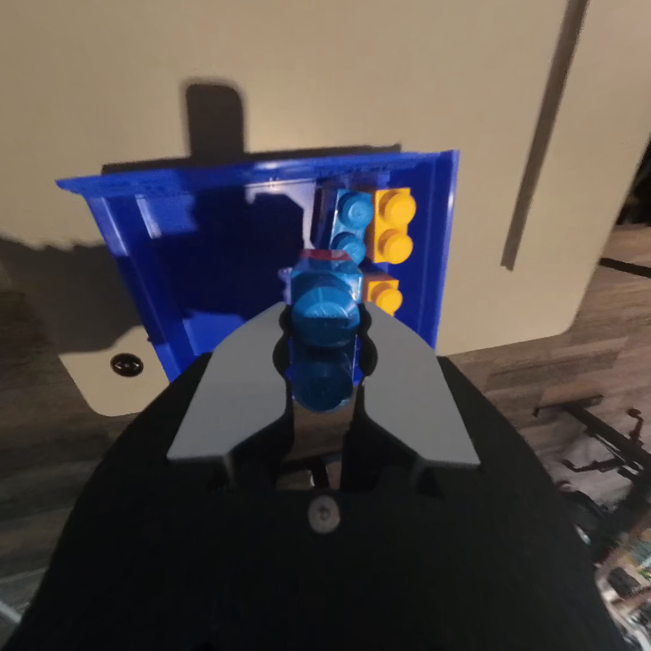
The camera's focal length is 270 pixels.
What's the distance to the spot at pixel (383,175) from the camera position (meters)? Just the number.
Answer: 0.293
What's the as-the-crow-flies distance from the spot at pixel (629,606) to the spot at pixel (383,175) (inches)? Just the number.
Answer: 125.1
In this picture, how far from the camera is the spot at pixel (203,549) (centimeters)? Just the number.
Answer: 4.5
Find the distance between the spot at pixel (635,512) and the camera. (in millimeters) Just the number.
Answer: 1356
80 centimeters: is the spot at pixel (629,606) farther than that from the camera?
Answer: Yes
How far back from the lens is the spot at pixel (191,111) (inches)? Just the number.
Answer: 9.6
